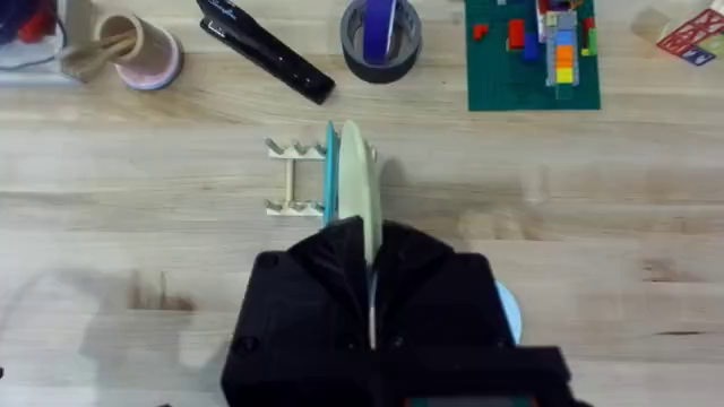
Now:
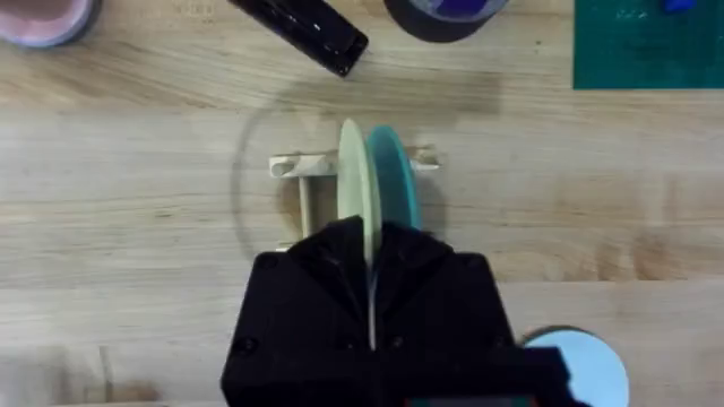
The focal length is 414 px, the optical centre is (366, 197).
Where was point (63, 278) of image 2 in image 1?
[143, 226]
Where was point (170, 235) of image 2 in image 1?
[209, 200]
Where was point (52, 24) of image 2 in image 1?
[155, 77]
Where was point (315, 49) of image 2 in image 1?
[301, 88]
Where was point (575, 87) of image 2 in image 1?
[470, 109]
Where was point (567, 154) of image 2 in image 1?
[467, 152]
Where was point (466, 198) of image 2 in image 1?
[399, 180]
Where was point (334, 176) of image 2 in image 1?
[308, 162]
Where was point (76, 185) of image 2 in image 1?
[157, 169]
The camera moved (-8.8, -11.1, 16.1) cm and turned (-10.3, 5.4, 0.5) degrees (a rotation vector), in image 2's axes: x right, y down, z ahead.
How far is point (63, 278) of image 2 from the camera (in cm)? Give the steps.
Match in image 1: (143, 226)
Lens distortion: small
With the camera's turn undone = (143, 226) rotated by (10.3, -5.4, -0.5) degrees = (89, 153)
Parallax in y = 153 - 278 = -125 px
Pixels from centre = 153 - 197 = -44 px
Depth = (focal length · move down - pixels from centre · move ahead) / parallax = (414 · (-11.1) - (-44) · 16.1) / (-125) = (-4595.4 - (-708.4)) / (-125) = -3887 / (-125) = 31.1 cm
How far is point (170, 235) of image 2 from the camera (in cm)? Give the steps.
Match in image 1: (209, 200)
Lens distortion: small
With the camera's turn undone = (209, 200) rotated by (10.3, -5.4, -0.5) degrees = (159, 125)
Parallax in y = 125 - 235 = -110 px
Pixels from centre = 125 - 197 = -72 px
Depth = (focal length · move down - pixels from centre · move ahead) / parallax = (414 · (-11.1) - (-72) · 16.1) / (-110) = (-4595.4 - (-1159.2)) / (-110) = -3436.2 / (-110) = 31.2 cm
